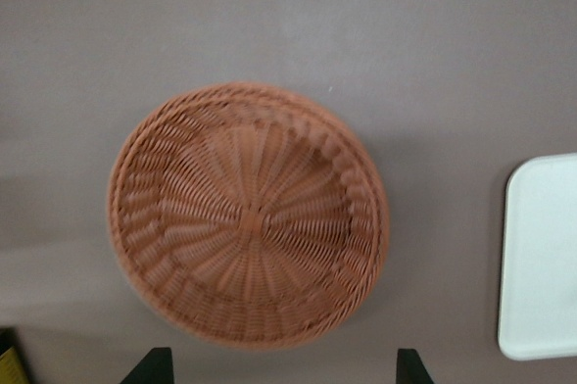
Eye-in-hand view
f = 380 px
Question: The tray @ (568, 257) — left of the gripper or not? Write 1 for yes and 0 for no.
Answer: 0

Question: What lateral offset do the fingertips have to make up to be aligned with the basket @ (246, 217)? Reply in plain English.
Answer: The left/right displacement of the basket @ (246, 217) relative to the tool tip is 0.066 meters to the left.

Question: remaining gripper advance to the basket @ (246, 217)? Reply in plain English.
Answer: Along the gripper's pointing direction, the basket @ (246, 217) lies ahead of the fingertips by 0.280 meters.

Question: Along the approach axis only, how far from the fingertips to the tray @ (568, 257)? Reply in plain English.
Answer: The approach depth from the fingertips to the tray @ (568, 257) is about 0.291 meters.

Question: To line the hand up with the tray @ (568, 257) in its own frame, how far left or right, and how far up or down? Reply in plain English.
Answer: The alignment correction needed for the tray @ (568, 257) in gripper coordinates is 0.320 meters to the right and 0.026 meters down.

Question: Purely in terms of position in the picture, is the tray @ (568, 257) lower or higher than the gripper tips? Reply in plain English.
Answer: The tray @ (568, 257) is higher in the picture.

